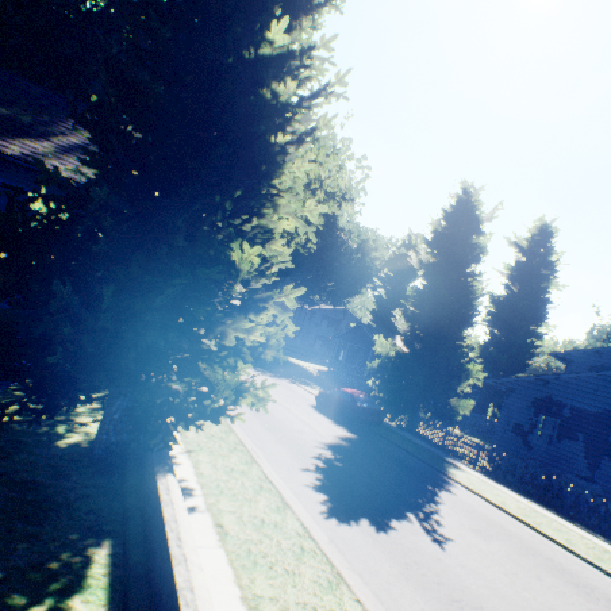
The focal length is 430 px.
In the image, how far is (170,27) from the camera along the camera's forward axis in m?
8.45

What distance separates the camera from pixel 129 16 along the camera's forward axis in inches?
364

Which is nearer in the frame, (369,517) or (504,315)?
(369,517)

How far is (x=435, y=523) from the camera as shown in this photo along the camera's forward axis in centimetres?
1142

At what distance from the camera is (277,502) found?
986 centimetres

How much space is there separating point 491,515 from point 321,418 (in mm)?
10222

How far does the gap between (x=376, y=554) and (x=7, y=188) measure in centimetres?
2705

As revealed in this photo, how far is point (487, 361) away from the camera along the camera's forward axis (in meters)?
46.3

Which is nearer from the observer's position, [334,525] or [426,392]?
[334,525]

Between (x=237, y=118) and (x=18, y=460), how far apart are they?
7.78m

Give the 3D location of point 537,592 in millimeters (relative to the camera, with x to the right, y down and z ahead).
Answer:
(5068, 6267, 8833)

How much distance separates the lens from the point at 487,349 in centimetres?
4897

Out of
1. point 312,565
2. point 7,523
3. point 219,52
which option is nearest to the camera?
point 7,523

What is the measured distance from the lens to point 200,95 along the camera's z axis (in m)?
8.67

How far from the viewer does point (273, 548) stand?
25.5 ft

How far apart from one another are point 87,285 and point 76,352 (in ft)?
4.00

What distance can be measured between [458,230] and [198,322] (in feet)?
69.1

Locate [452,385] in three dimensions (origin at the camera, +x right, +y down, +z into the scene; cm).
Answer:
(829, 452, 2338)

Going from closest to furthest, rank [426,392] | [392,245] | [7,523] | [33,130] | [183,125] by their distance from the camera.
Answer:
[7,523], [183,125], [33,130], [426,392], [392,245]

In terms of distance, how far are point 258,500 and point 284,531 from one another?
131 centimetres

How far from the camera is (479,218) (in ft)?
82.3

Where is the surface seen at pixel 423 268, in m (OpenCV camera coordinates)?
(7.73, -2.38, 27.18)

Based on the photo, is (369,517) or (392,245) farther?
(392,245)
